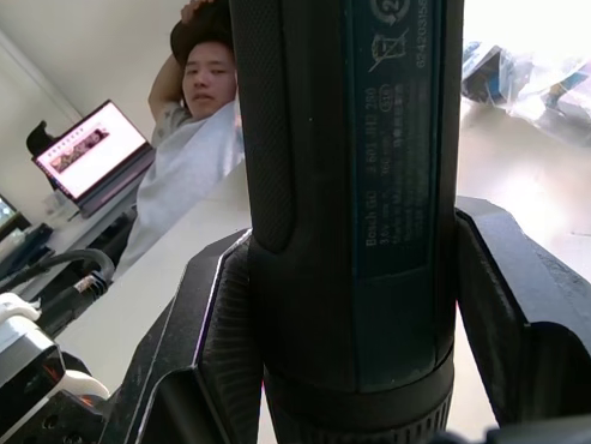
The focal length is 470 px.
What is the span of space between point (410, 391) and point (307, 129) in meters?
0.049

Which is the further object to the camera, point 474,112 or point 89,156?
point 89,156

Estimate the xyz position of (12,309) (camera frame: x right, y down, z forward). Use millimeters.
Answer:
(-109, 33, 185)

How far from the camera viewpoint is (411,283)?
7.3cm

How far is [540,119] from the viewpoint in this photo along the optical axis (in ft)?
0.990

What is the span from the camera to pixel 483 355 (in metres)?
0.071

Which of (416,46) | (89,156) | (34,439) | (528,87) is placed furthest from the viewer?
(89,156)

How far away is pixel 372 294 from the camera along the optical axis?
72 mm

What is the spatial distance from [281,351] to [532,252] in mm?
43

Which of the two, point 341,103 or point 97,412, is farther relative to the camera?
point 97,412

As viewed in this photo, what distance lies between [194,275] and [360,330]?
0.092 ft

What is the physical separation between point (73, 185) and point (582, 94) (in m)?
1.471

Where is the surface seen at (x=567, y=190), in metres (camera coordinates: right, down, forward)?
(0.158, -0.018, 0.263)

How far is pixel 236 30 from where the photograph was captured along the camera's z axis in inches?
2.62

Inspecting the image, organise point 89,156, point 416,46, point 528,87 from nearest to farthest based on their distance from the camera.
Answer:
point 416,46, point 528,87, point 89,156

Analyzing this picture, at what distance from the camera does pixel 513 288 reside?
61 millimetres

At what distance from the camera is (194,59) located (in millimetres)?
978

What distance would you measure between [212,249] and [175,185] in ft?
2.788

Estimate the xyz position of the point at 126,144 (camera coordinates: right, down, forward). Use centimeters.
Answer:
(-53.6, -24.6, 150.0)

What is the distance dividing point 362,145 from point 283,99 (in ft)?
0.041

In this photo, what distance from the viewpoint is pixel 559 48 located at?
13.16 inches

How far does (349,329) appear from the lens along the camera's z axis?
2.89 inches
